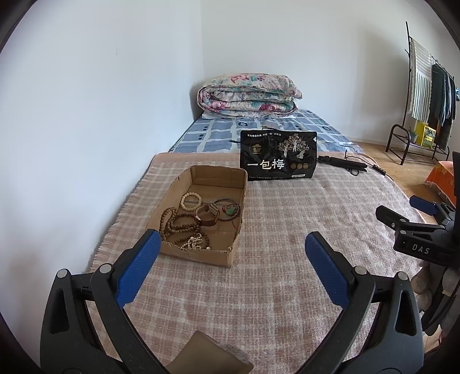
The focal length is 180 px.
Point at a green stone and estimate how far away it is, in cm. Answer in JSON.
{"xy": [229, 210], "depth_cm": 41.9}
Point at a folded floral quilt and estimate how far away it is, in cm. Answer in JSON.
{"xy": [247, 95], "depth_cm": 112.2}
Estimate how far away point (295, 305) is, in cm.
22.7
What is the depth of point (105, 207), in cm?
37.6
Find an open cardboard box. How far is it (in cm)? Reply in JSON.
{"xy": [184, 184], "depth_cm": 46.9}
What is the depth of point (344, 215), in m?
0.381
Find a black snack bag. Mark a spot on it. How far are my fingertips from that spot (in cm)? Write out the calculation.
Where the fingertips would meet: pixel (230, 227), depth ≈ 13.1 cm
Black snack bag: pixel (279, 155), depth ≈ 50.1 cm
Forward = object depth − fingertip depth = 50.1 − 13.1 = 37.0 cm
Right of the fingertips ≈ 14.1 cm
Down from the fingertips ≈ -11.0 cm
Total distance = √(forward² + right² + down²) = √(37.0² + 14.1² + (-11.0)²) = 41.1 cm
